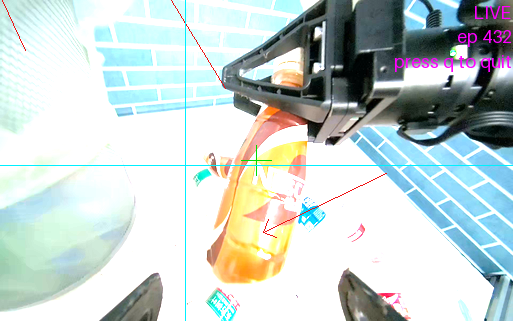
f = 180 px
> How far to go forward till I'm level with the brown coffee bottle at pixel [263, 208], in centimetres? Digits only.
2.8
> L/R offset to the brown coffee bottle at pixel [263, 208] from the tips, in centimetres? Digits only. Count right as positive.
1.0
